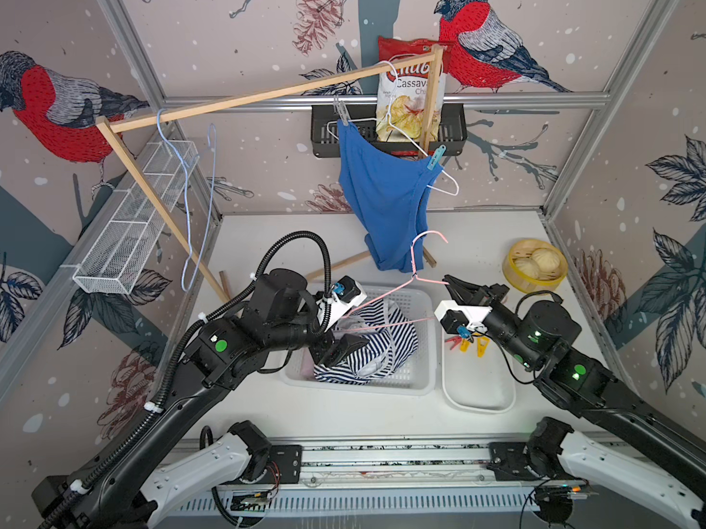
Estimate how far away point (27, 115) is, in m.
0.601
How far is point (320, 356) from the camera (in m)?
0.567
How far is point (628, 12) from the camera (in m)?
0.802
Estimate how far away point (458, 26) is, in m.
0.844
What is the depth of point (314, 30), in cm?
85.1
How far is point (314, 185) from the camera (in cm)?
121.4
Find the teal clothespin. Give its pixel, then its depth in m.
(436, 155), 0.708 m
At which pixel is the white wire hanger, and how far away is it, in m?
(388, 116), 0.915 m
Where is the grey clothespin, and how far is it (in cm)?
(345, 117), 81.7 cm
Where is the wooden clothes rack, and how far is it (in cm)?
(107, 126), 53.0 cm
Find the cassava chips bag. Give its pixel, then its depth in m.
(403, 97), 0.871 m
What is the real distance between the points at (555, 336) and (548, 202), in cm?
89.5
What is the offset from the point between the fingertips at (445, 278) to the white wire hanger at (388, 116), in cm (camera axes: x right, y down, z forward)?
-9.1, -39.7, 24.8
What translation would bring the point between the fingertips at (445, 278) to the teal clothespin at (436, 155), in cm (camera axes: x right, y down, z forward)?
-0.8, -24.3, 4.1
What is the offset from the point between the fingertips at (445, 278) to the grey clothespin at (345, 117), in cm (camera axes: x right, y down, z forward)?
-19.8, -35.9, 15.0
